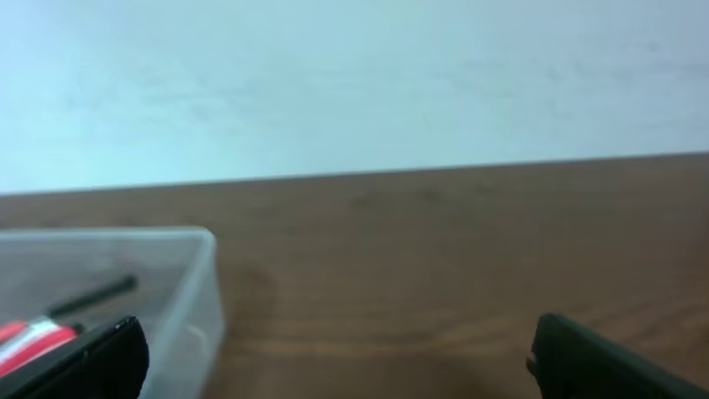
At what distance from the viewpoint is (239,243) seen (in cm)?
49.3

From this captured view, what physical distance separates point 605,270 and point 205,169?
536 mm

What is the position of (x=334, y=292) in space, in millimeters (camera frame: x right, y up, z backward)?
(-20, -92, -409)

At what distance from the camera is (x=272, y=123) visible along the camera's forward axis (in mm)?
597

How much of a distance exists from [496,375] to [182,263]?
0.890 feet

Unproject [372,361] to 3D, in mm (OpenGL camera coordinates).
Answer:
(15, -131, -336)

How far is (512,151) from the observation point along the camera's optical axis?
2.070 feet

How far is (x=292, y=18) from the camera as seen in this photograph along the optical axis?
52.8 centimetres

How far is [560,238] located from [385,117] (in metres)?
0.278

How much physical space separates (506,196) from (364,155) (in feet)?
0.686

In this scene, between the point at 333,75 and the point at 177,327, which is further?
the point at 333,75

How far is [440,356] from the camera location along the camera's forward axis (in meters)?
0.338

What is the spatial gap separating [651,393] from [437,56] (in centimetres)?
54.8

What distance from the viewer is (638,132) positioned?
2.036ft

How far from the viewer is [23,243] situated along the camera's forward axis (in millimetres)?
357

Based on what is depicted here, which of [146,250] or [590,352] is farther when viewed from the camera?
[146,250]

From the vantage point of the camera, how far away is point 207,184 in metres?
0.635

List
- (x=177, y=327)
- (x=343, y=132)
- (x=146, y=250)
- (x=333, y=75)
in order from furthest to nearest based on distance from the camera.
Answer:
1. (x=343, y=132)
2. (x=333, y=75)
3. (x=146, y=250)
4. (x=177, y=327)

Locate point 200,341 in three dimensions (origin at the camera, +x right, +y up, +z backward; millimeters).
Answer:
(-123, -112, -320)

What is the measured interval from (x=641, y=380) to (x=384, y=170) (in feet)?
1.899

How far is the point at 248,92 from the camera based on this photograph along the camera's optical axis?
0.573m

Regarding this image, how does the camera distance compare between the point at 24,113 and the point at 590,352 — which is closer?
the point at 590,352

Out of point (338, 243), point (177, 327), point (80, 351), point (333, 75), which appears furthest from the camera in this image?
point (333, 75)
